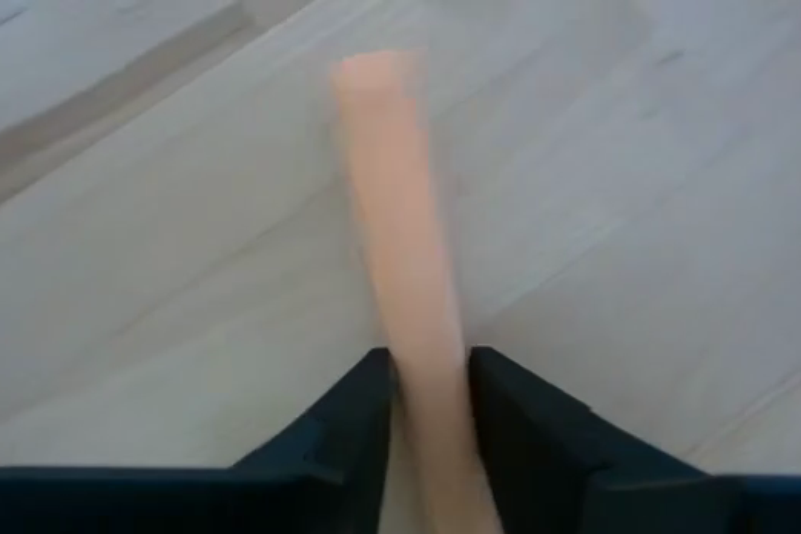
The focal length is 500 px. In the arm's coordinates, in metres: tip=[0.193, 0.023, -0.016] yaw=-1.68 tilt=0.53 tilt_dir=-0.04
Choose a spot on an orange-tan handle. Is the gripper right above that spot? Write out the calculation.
Orange-tan handle: pixel (402, 244)
Going straight down, the gripper lands at: (429, 368)
Offset right in the image ≈ -0.005 m
Offset up in the image ≈ 0.028 m
Image right, in the arm's axes = (cos(yaw), sin(yaw)) = (cos(-1.68), sin(-1.68)) = (-0.109, -0.994)
Image up, in the arm's axes = (-sin(yaw), cos(yaw)) = (0.994, -0.109)
Move = offset right × image right + offset up × image up = -0.005 × (-0.109, -0.994) + 0.028 × (0.994, -0.109) = (0.028, 0.002) m
Target = tip + move = (0.193, 0.023) + (0.028, 0.002) = (0.221, 0.025) m
Distance to move = √(0.028² + 0.002²) = 0.028 m
Lined up (within 0.02 m)? 0.028 ≥ 0.02, so no
